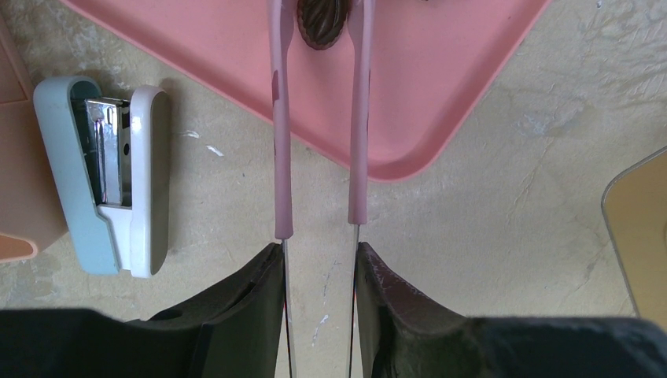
### Does reaching the pink tray located at (445, 42) mean moving the hand left or right?
That's right.

### tcp to the pink tray located at (445, 42) along the approach axis, how far
0.10 m along the approach axis.

